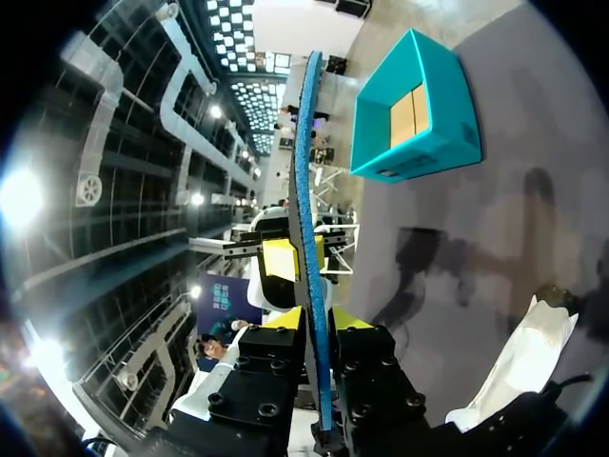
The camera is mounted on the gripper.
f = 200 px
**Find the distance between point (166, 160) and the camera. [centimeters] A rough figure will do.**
441 cm

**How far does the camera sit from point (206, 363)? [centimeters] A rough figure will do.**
140 cm

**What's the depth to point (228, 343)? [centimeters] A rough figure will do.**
153 cm

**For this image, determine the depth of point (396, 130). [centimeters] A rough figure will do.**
56 cm

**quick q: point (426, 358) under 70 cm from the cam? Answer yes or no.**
Yes

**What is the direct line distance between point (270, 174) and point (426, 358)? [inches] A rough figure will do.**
283 in

